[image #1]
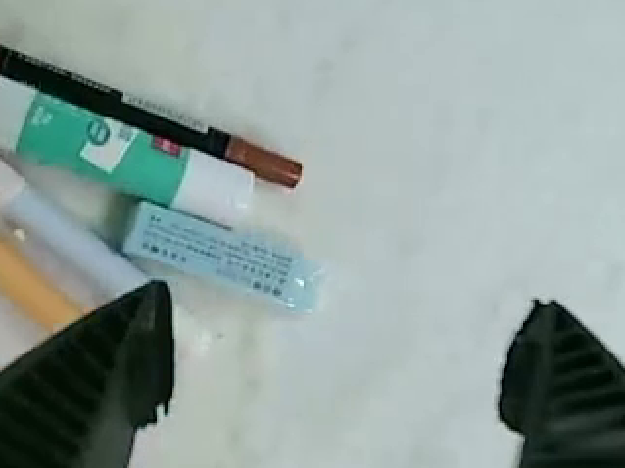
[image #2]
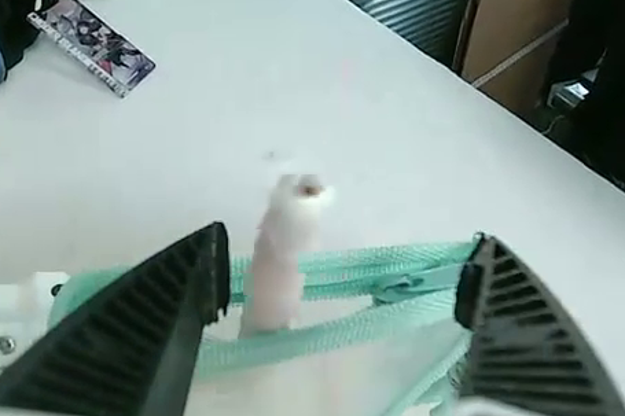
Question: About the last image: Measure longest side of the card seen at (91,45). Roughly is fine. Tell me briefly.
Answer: 96 mm or so.

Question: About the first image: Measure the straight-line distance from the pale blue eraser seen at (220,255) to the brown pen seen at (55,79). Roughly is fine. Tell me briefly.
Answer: I get 71 mm.

